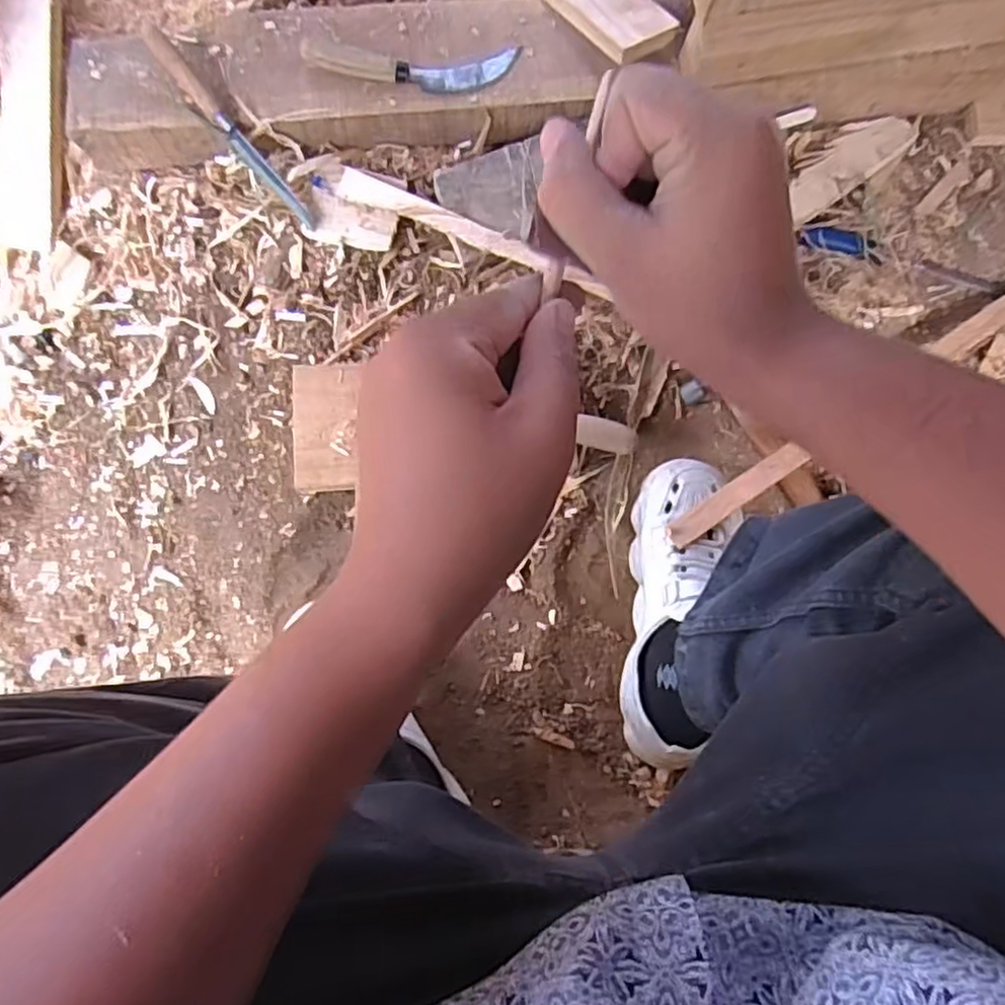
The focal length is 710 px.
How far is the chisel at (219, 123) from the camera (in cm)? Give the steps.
Endpoints: (143, 25), (311, 230)
Physical size ~ 25.3 cm
Apparent size = sqrt((311 - 143)**2 + (230 - 25)**2) = 265 px
Distance = focal length * physical size / apparent size = 710 * 25.3 / 265 = 67.8 cm
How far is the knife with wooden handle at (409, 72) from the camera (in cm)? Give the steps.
Endpoints: (304, 59), (514, 64)
Physical size ~ 20.4 cm
Apparent size = sqrt((514 - 304)**2 + (64 - 59)**2) = 210 px
Distance = focal length * physical size / apparent size = 710 * 20.4 / 210 = 69.0 cm
